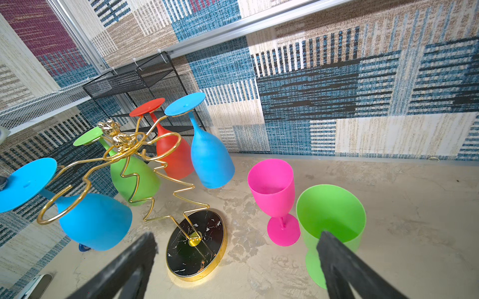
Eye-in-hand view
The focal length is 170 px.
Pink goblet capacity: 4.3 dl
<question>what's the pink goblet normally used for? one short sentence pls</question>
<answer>It's used for drinking beverages.</answer>
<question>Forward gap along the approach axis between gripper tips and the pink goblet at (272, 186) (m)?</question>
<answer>0.222 meters</answer>
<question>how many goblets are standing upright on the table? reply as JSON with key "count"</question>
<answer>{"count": 2}</answer>
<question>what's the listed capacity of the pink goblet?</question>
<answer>4.3 dl</answer>
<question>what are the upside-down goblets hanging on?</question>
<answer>a gold wire stand</answer>
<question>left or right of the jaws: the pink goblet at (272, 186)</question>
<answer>Right</answer>
